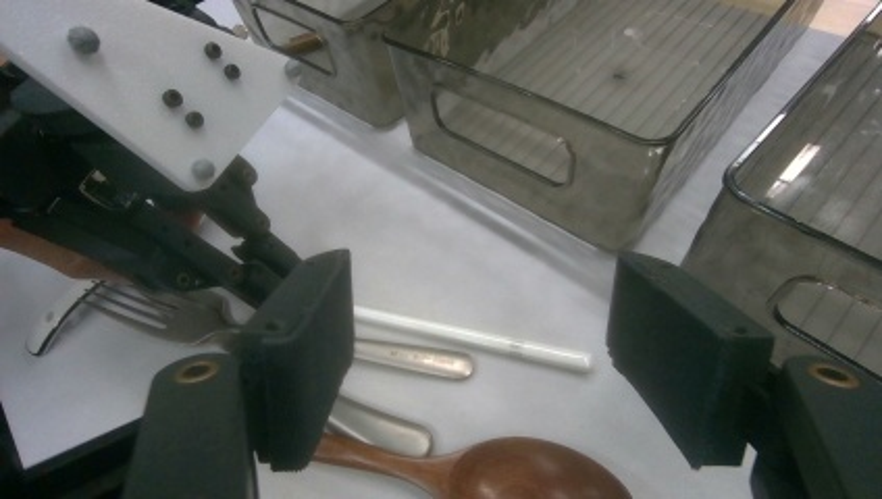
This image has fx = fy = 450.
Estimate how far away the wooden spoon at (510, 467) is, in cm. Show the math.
Real size ≈ 10.8 cm
Endpoints: (329, 464), (608, 470)
Apparent size = √((608 - 329)² + (470 - 464)²) = 279 px
Distance from the camera = focal length × real size / apparent size = 450 × 10.8 / 279 = 17.4 cm
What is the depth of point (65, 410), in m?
0.221
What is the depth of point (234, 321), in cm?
23.5
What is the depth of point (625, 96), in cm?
29.0
